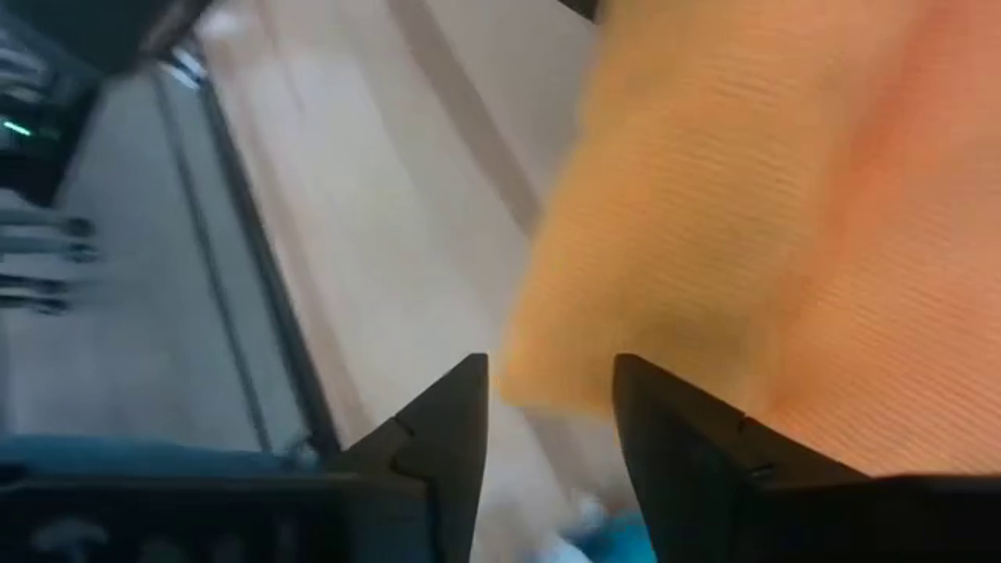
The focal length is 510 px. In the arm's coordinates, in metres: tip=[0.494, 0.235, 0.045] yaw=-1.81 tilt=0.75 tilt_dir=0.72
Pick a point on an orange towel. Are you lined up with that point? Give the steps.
Orange towel: pixel (770, 241)
Where the gripper would land if lowered vertically: (576, 365)
Gap right in the picture ≈ 0.039 m
Gap up in the picture ≈ 0.029 m
Picture right, in the arm's axes = (cos(yaw), sin(yaw)) = (cos(-1.81), sin(-1.81)) = (-0.237, -0.972)
Picture up, in the arm's axes = (-sin(yaw), cos(yaw)) = (0.972, -0.237)
Move = gap right × picture right + gap up × picture up = 0.039 × (-0.237, -0.972) + 0.029 × (0.972, -0.237) = (0.019, -0.045) m
New position = tip + move = (0.494, 0.235) + (0.019, -0.045) = (0.513, 0.190) m
Distance to move = √(0.019² + (-0.045)²) = 0.049 m
Lined up (within 0.02 m)? 0.049 ≥ 0.02, so no
